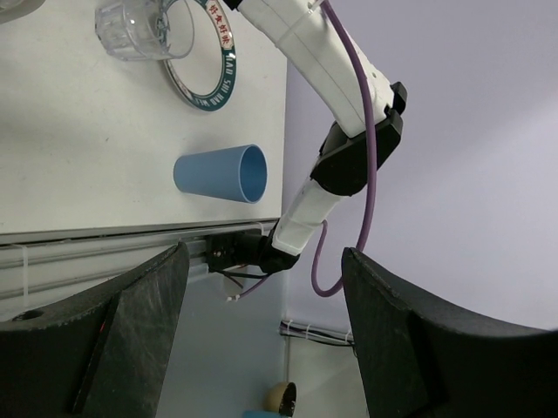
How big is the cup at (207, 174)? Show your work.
Physical size ≈ 14.6 cm
Edges: (173, 174), (267, 174)
Apparent size = 267 - 173 = 94 px
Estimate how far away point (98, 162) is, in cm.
41.4
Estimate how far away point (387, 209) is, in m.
0.86
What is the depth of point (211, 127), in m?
0.62
